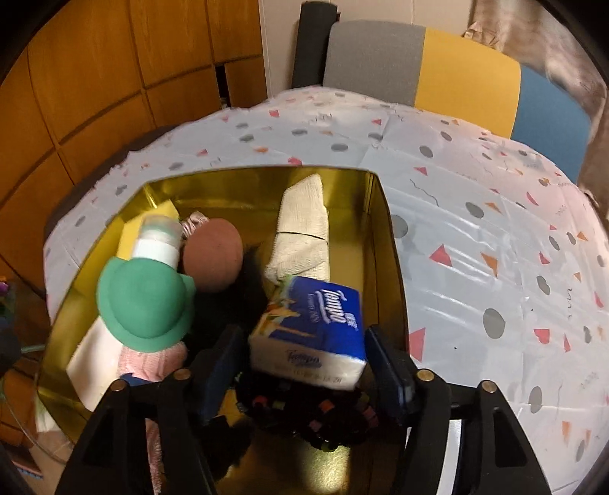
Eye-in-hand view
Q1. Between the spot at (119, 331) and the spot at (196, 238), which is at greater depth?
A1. spot at (196, 238)

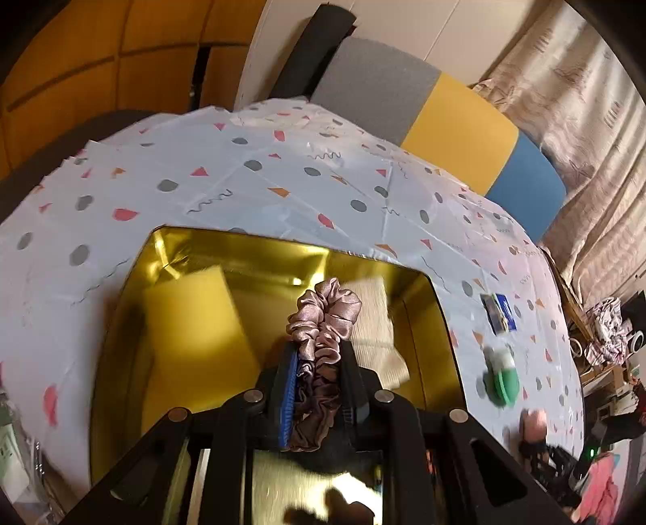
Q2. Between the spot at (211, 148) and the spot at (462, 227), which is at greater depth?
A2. spot at (462, 227)

